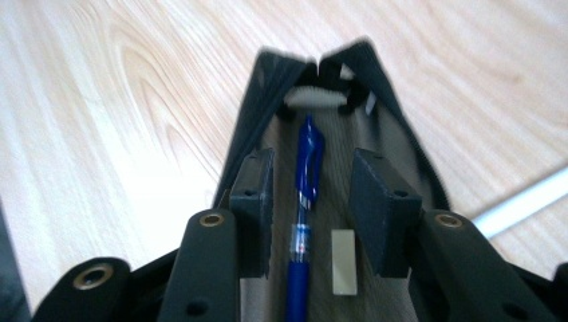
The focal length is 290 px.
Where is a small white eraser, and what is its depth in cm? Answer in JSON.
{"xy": [342, 235], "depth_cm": 17.3}
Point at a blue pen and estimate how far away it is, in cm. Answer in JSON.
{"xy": [310, 140], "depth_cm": 19.2}
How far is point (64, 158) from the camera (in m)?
0.210
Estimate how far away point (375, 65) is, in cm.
14.3
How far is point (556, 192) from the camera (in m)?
0.176
